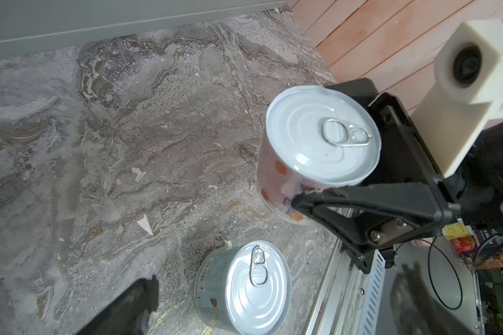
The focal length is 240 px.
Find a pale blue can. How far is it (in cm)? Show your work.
Position in the image: (249, 290)
Edge pixels: (194, 289), (291, 289)
Apparent size = 291 - 194 = 97 px
True size ≈ 9.4 cm
Distance = focal length × true size / apparent size = 240 × 9.4 / 97 = 23.3 cm
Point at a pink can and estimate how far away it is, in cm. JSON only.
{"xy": [321, 136], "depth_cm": 15.2}
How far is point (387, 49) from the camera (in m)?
0.617
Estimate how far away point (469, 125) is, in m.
0.140
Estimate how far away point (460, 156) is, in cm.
15.1
